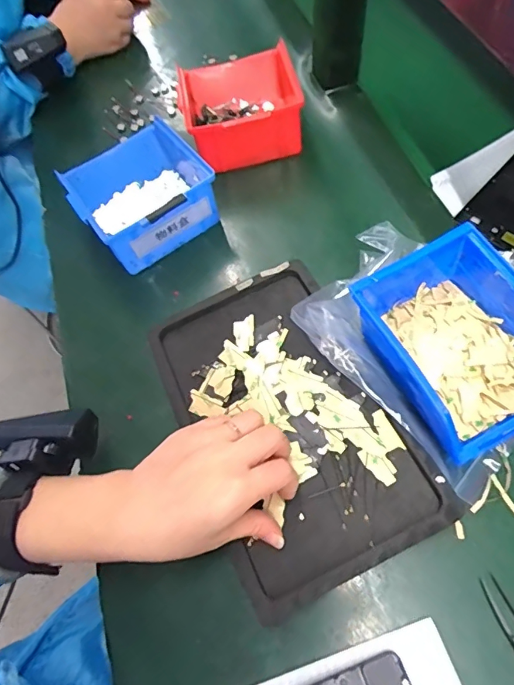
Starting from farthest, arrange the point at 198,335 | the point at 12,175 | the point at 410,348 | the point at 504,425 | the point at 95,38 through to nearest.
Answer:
the point at 12,175 > the point at 95,38 > the point at 198,335 > the point at 410,348 > the point at 504,425

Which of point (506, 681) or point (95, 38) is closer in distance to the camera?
point (506, 681)

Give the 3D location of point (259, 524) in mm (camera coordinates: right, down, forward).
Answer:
(2, 124, 311)

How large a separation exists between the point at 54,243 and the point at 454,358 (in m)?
0.458

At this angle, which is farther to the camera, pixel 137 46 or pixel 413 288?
pixel 137 46

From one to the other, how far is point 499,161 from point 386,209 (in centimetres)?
12.4

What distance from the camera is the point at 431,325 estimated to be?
14.23 inches

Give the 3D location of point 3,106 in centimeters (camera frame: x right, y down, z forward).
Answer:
(-39.0, -36.4, 70.4)

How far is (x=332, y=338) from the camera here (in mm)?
370

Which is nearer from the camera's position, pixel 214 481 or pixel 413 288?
pixel 214 481

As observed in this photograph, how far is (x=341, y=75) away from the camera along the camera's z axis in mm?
527

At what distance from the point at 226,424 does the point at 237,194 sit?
305 millimetres

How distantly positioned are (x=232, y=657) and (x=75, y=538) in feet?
0.451

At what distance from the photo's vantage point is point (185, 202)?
0.430 meters

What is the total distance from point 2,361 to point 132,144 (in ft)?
4.696

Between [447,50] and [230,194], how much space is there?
367mm

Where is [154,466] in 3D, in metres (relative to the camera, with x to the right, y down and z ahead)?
(-0.065, 0.078, 0.289)

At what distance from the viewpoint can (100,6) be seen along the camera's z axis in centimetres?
66.3

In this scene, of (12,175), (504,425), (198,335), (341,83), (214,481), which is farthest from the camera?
(12,175)

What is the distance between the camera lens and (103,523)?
0.891 feet

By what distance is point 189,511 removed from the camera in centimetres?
27.0

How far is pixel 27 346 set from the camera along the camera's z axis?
1.705 metres

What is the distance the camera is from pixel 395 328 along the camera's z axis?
1.228 feet
